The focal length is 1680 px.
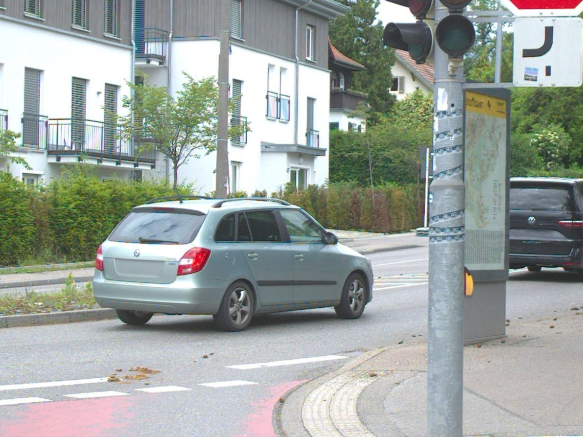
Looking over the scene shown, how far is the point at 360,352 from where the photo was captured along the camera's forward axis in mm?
16745

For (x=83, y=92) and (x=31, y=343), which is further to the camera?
(x=83, y=92)

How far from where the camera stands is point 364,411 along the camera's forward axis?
12203 mm

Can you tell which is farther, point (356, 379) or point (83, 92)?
point (83, 92)

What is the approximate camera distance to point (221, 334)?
18358 millimetres

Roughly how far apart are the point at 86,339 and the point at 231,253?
192cm

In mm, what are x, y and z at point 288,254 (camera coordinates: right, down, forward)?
(-41, 409, 19273)

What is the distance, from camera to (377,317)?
21231 millimetres

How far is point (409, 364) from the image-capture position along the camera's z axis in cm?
1506

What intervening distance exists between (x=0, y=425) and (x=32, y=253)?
24.9 m

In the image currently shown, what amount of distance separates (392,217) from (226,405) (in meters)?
45.9

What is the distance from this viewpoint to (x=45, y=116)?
1942 inches

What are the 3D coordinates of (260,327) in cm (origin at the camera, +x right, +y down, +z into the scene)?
(-37, 125, 1945)

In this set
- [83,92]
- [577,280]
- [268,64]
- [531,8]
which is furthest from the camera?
[268,64]

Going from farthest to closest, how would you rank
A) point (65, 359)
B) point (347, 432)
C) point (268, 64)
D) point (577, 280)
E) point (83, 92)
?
point (268, 64)
point (83, 92)
point (577, 280)
point (65, 359)
point (347, 432)

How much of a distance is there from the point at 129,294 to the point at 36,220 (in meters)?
18.2

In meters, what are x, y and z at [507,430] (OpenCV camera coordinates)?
(1.39, 1.36, 10.83)

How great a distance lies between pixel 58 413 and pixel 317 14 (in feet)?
189

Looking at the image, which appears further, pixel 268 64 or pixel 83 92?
pixel 268 64

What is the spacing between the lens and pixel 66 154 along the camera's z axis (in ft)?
164

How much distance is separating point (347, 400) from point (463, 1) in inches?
159

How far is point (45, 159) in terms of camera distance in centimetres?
4910

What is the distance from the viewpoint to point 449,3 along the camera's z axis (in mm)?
10321
